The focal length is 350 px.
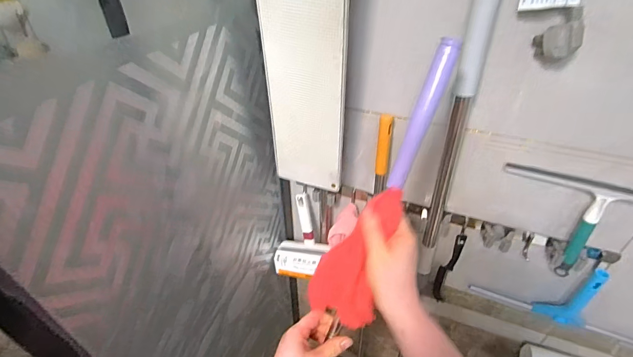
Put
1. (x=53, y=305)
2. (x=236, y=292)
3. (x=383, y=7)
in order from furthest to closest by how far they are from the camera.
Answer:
(x=236, y=292) > (x=383, y=7) > (x=53, y=305)

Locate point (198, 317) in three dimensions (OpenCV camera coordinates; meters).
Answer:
(-0.191, 0.226, 0.562)

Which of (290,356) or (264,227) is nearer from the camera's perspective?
(290,356)

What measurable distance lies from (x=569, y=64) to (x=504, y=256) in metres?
0.387

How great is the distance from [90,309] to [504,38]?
0.584m

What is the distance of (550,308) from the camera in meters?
0.697

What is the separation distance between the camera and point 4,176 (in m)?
0.253

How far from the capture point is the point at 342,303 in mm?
426

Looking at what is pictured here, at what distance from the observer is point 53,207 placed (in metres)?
0.297

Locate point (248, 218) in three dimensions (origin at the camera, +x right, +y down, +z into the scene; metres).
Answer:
(-0.125, 0.074, 0.638)

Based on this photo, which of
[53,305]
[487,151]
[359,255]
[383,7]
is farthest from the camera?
[487,151]

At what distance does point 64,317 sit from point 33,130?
0.605 feet

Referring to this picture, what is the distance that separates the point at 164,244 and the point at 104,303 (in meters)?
0.091

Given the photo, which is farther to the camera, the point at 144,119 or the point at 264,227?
the point at 264,227

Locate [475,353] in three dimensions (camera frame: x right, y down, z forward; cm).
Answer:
(56.8, 62.7, 123.6)

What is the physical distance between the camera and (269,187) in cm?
69.6

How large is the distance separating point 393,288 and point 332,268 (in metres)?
0.085

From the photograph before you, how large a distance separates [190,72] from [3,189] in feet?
0.719

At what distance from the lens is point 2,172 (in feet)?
0.825

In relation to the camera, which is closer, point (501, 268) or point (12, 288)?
point (12, 288)

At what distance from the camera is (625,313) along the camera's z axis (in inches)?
29.12

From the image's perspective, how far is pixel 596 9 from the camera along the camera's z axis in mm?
403

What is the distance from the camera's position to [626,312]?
0.738m
